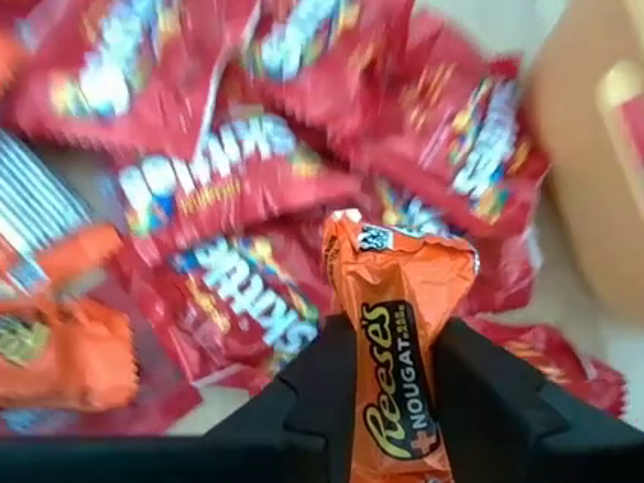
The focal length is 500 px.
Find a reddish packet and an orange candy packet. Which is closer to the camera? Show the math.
Reddish packet: at (119, 84), depth ~ 15.2 cm
Orange candy packet: at (401, 274), depth ~ 10.1 cm
Compare the depths: 10.1 < 15.2
Closer: orange candy packet
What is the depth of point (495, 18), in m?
0.206
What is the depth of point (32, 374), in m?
0.138
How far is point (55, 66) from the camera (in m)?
0.156
